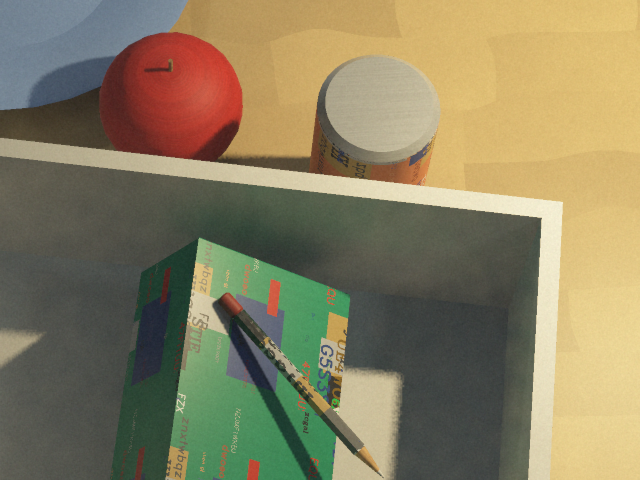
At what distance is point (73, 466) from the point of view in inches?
41.75

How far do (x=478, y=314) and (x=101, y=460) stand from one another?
0.23 metres

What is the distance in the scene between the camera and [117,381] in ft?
3.56

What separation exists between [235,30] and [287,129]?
7.5 cm

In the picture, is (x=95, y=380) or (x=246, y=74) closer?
(x=95, y=380)

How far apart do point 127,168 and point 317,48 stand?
0.22m

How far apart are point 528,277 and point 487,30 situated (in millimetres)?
220

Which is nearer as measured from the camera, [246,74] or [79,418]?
[79,418]

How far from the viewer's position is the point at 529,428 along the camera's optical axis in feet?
3.17

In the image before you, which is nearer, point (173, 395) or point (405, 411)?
point (173, 395)

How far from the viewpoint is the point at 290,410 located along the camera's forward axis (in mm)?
1011

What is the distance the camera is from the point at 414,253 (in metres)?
1.06

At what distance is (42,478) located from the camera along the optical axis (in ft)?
3.47

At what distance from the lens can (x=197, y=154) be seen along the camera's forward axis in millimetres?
1099

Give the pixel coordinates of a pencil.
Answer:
(297,380)

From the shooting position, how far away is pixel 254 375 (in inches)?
39.54

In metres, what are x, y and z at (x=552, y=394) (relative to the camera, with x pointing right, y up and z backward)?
(0.116, -0.077, -0.970)

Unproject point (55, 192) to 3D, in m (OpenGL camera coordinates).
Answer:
(-0.141, 0.025, -1.041)
